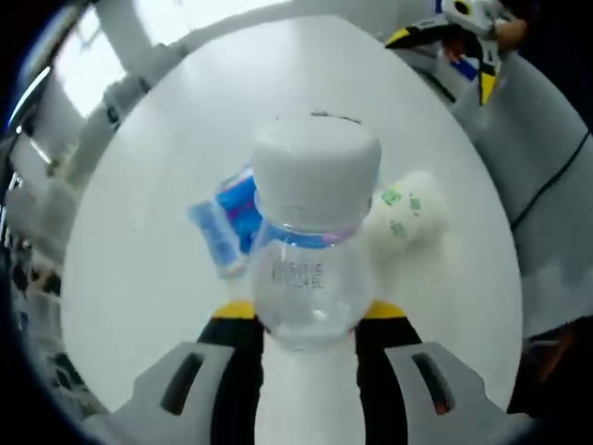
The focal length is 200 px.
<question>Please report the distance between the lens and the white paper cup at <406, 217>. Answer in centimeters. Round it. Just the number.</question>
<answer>15</answer>
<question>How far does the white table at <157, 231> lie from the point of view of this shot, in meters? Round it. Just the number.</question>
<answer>0.26</answer>
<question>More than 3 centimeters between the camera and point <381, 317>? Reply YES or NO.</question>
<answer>YES</answer>
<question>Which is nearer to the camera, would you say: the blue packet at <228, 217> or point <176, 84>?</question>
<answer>blue packet at <228, 217></answer>
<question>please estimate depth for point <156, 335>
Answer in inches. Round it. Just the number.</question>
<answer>7</answer>
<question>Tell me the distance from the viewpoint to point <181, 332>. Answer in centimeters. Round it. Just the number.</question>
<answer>19</answer>
